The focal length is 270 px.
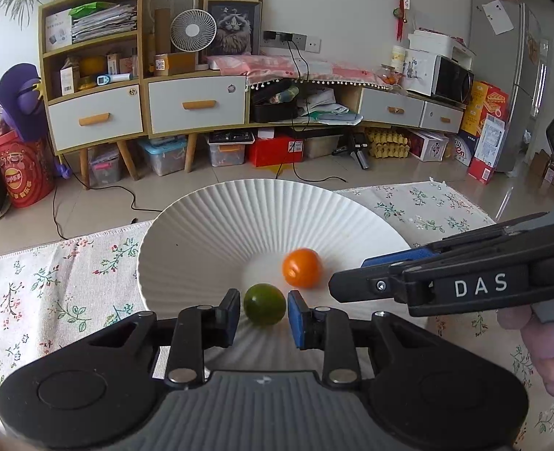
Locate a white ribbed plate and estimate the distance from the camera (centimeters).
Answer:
(234, 221), 23.4 centimeters

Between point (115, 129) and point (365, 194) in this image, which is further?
point (115, 129)

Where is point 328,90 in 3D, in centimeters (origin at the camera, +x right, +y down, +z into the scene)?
(23.4, -60.0, 109.6)

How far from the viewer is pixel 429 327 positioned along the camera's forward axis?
0.19m

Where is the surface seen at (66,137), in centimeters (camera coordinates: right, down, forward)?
(-74.7, -32.6, 72.0)

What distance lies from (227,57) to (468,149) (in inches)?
64.82

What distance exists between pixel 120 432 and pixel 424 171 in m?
1.60

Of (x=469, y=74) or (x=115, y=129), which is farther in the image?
(x=469, y=74)

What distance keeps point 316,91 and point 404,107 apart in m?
0.52

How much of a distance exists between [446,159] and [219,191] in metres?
1.87

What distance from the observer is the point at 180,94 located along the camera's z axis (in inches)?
32.72

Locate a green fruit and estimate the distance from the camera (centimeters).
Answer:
(264, 304), 14.6 centimeters

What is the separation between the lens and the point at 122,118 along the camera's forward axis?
31.03 inches

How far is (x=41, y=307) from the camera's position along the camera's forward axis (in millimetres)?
157

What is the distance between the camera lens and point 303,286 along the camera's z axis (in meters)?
0.20

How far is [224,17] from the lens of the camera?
902 millimetres

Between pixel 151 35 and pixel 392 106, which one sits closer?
pixel 151 35

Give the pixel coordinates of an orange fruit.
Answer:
(301, 268)

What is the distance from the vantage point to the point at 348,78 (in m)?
1.04

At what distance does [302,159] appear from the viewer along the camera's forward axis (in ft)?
3.99
